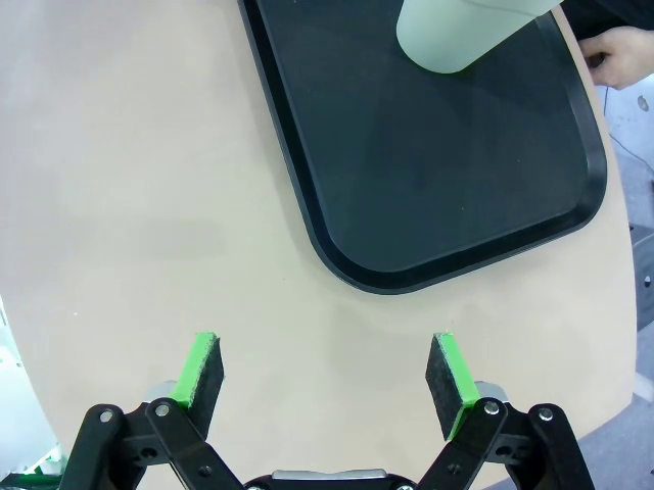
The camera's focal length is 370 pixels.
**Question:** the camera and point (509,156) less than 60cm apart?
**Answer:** yes

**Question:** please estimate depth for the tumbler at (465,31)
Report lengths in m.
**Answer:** 0.175m

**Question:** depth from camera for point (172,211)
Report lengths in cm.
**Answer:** 25.9cm

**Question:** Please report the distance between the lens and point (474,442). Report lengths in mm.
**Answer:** 77mm

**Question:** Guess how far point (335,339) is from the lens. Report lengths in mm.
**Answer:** 271mm

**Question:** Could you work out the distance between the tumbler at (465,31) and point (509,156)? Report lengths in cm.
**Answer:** 11.8cm

